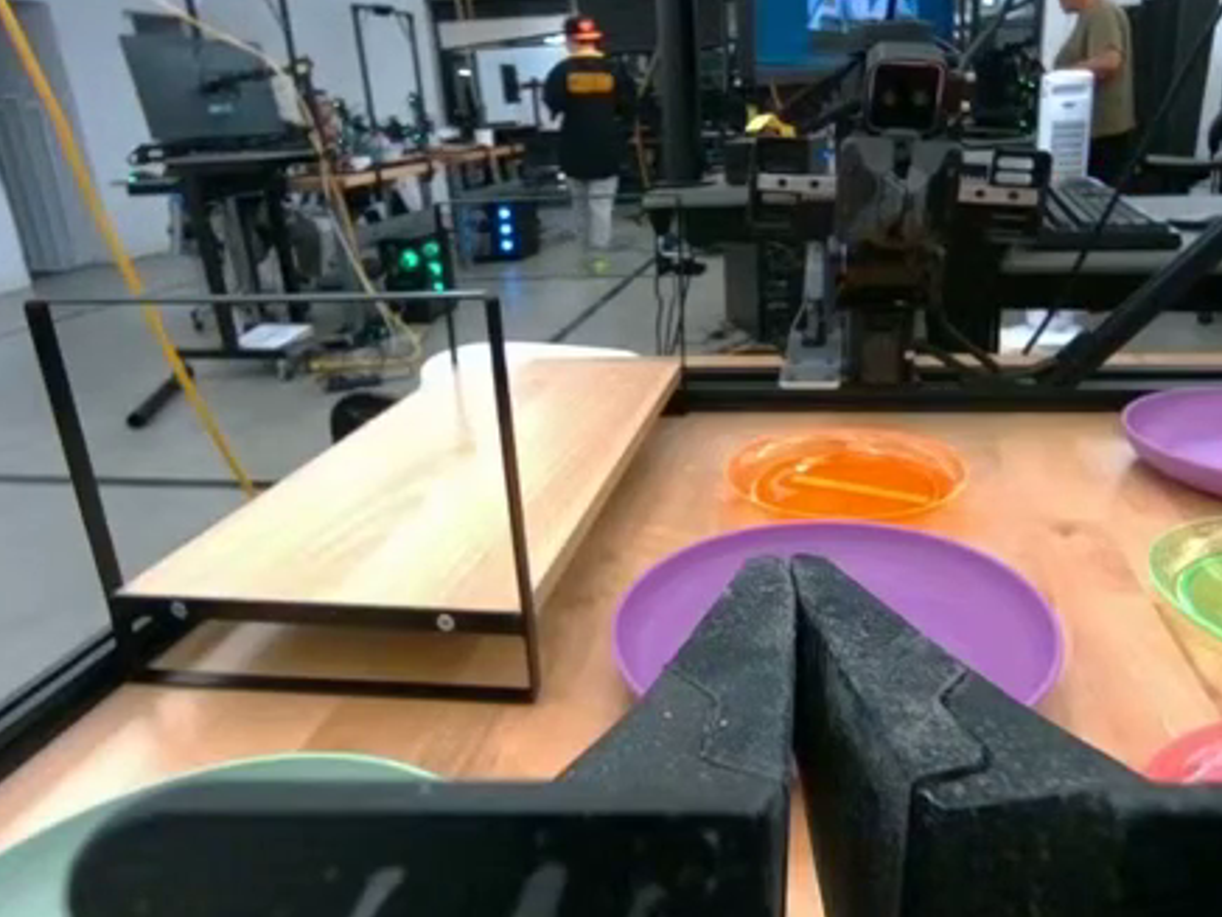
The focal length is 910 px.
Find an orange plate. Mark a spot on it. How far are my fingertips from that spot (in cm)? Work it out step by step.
Where the fingertips would meet: at (792, 614), depth ≈ 11.0 cm
Orange plate: at (842, 472), depth ≈ 62.2 cm
Ahead = object depth - fingertip depth = 62.2 - 11.0 = 51.2 cm
Right of the fingertips ≈ 8.2 cm
Down from the fingertips ≈ -0.7 cm
Distance = √(ahead² + right² + down²) = √(51.2² + 8.2² + (-0.7)²) = 51.9 cm
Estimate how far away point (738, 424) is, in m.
0.738
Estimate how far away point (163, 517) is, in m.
2.791
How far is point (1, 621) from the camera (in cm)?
215.6
